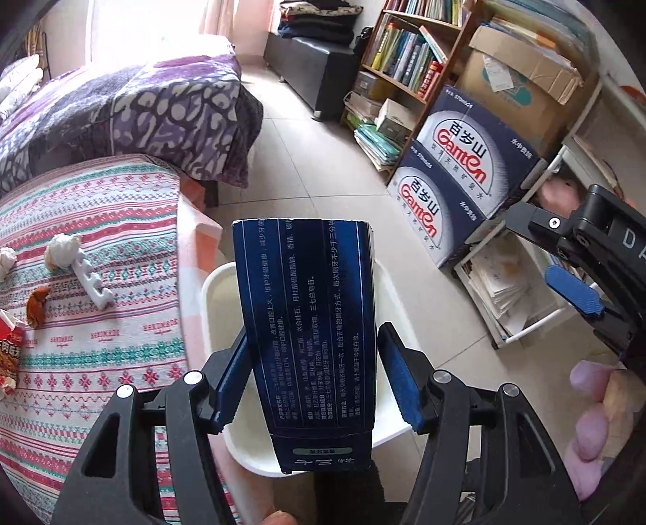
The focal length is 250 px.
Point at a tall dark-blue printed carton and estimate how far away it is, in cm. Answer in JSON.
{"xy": [306, 286], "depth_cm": 9.6}
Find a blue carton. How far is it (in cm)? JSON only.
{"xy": [445, 219], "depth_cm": 65.7}
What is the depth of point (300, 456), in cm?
10.5
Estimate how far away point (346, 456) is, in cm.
10.5
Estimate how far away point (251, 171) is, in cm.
75.9
